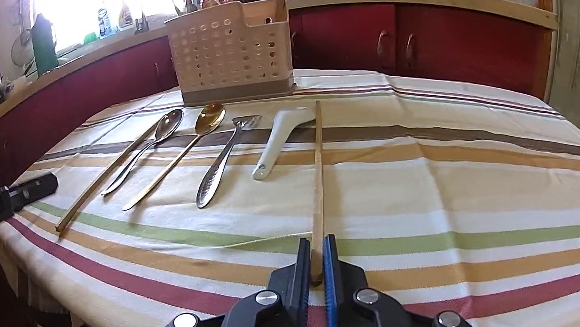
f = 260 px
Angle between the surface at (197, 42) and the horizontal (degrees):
88
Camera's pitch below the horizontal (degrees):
31
